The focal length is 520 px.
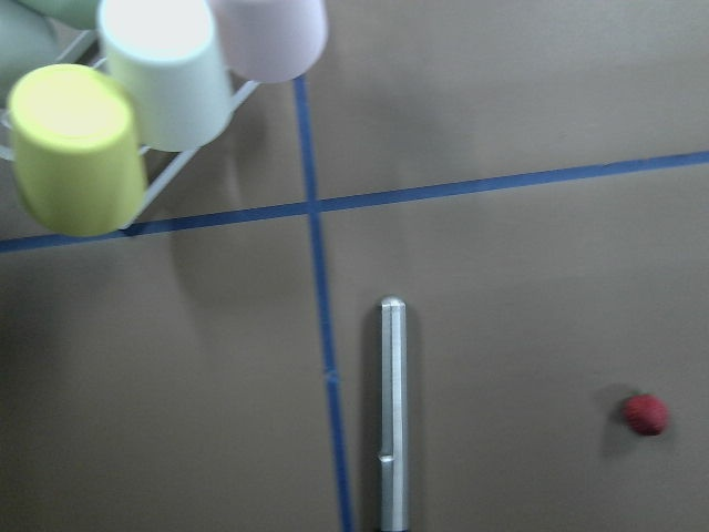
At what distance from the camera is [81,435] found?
0.412 metres

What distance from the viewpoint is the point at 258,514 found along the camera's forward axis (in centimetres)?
40.4

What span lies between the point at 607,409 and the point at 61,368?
0.436m

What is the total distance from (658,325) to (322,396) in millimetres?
271

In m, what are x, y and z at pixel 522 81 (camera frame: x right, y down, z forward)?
(0.136, -0.152, 0.419)

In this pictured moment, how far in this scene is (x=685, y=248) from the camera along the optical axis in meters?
0.408

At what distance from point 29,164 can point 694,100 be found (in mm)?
464

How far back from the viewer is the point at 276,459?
0.406 meters

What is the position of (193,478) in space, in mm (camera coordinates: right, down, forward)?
(-128, 166, 408)

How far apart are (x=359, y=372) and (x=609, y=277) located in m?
0.212

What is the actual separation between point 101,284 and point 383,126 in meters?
0.262

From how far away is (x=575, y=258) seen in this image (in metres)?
0.410

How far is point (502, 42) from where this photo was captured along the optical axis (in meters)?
0.421

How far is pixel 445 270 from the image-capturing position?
16.23 inches

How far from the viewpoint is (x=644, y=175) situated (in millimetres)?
412

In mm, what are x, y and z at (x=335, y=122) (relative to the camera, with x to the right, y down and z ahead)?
(-16, -120, 421)

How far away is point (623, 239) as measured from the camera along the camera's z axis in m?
0.410

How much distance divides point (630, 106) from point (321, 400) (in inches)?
13.49
